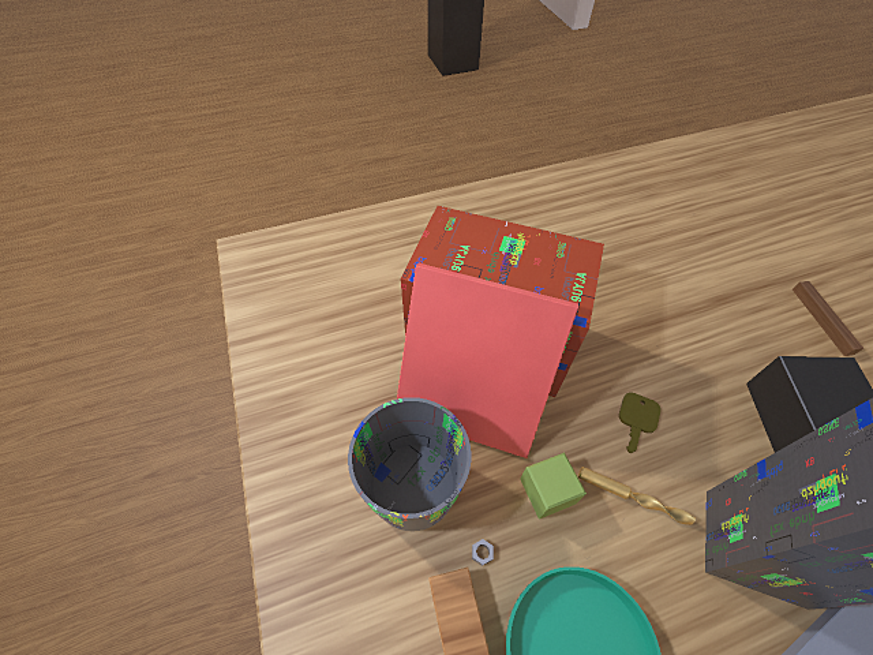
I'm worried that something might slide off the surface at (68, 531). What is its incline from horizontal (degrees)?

0 degrees

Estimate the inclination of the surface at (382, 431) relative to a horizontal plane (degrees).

85 degrees

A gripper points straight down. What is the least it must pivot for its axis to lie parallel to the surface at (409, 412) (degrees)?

4 degrees

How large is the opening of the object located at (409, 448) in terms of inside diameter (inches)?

3in

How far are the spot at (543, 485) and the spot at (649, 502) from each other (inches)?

3in

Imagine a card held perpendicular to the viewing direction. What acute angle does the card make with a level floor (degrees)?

35 degrees

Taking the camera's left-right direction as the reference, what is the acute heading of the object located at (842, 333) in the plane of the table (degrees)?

81 degrees

